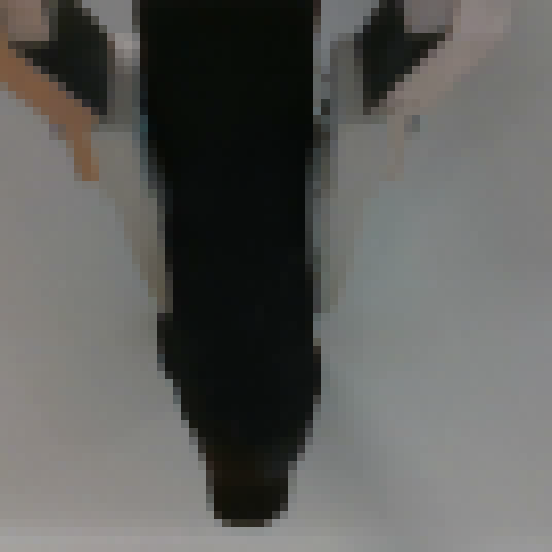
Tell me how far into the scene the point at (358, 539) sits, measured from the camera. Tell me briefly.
The z-distance from the camera to the point at (358, 539) is 34.8 centimeters.
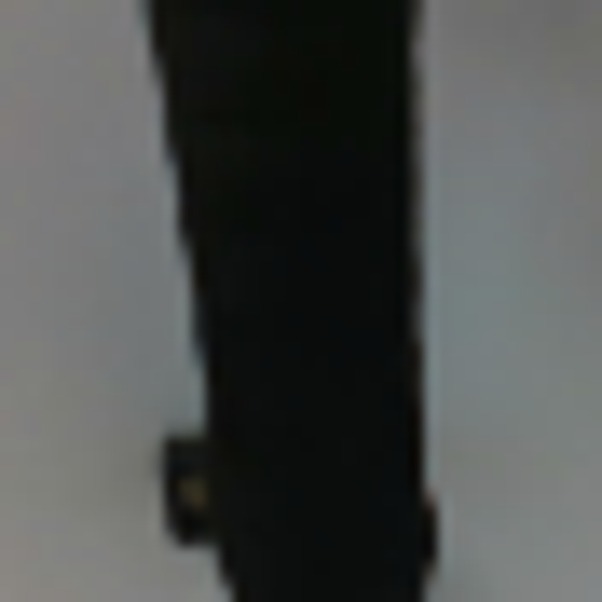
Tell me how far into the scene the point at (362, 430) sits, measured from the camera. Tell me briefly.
The z-distance from the camera to the point at (362, 430) is 19.4 centimeters.
